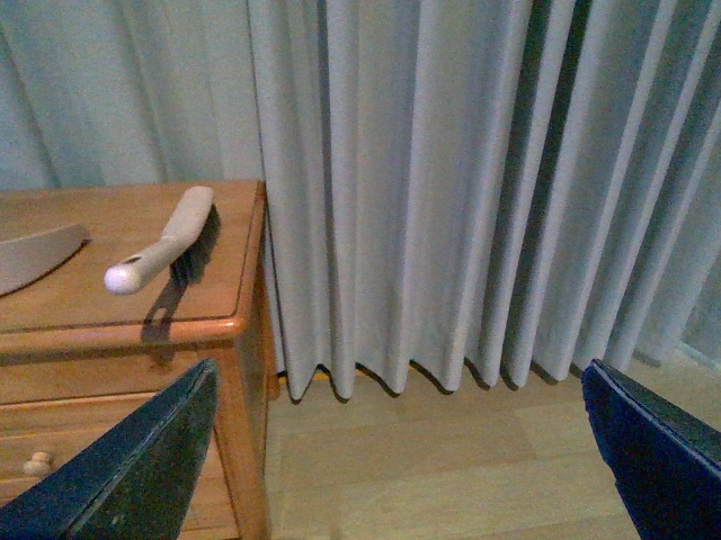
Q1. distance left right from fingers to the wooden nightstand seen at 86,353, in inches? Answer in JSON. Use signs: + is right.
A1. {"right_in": -10.9}

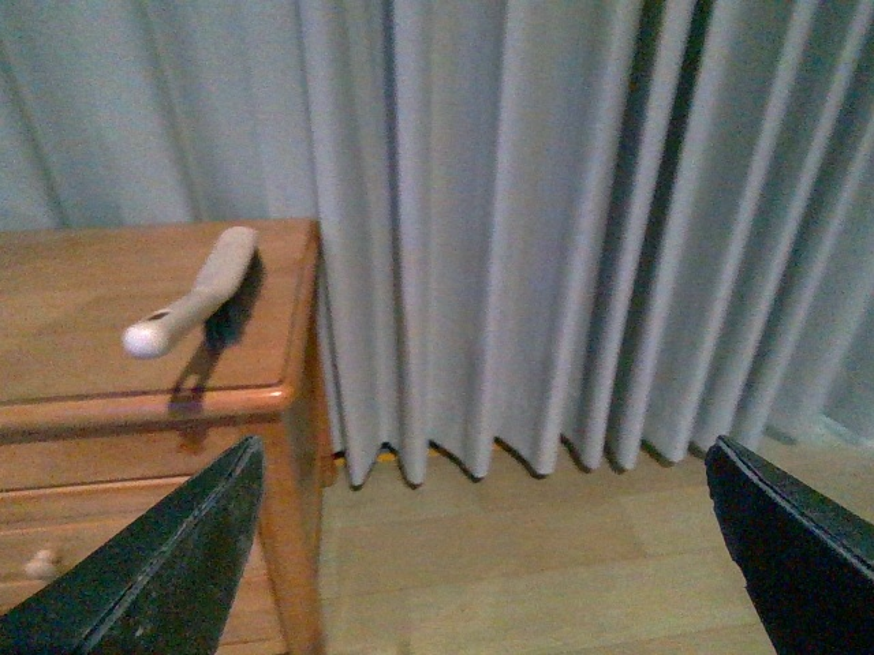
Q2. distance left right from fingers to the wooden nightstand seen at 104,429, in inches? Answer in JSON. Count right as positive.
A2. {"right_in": -11.1}

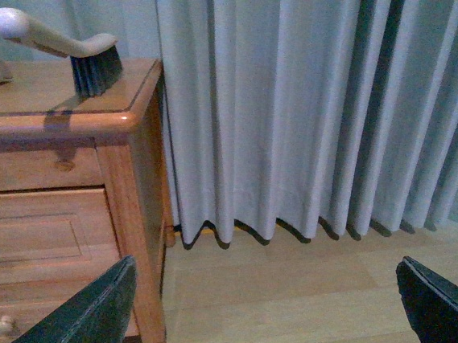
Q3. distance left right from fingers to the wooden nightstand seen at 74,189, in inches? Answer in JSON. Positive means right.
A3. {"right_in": -8.9}

